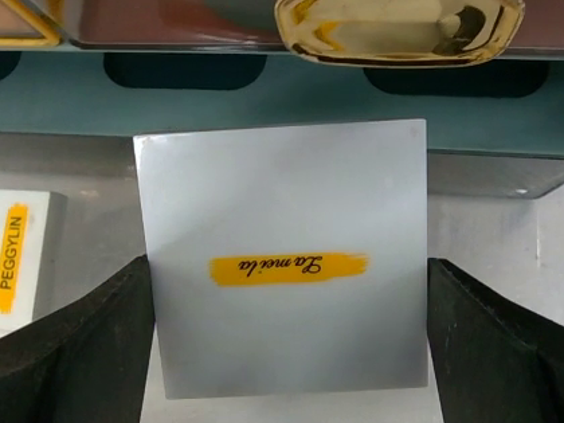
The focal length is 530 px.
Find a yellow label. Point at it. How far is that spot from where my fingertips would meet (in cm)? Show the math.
Where the fingertips would meet: at (289, 277), depth ≈ 14.9 cm
Yellow label: at (288, 267), depth ≈ 13.9 cm
Ahead = object depth − fingertip depth = 13.9 − 14.9 = -1.0 cm
Right of the fingertips ≈ 0.0 cm
Down from the fingertips ≈ -0.4 cm
Total distance = √(ahead² + right² + down²) = √((-1.0)² + 0.0² + (-0.4)²) = 1.1 cm
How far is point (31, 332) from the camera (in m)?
0.094
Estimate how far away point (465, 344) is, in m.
0.109
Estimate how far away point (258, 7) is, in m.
0.114
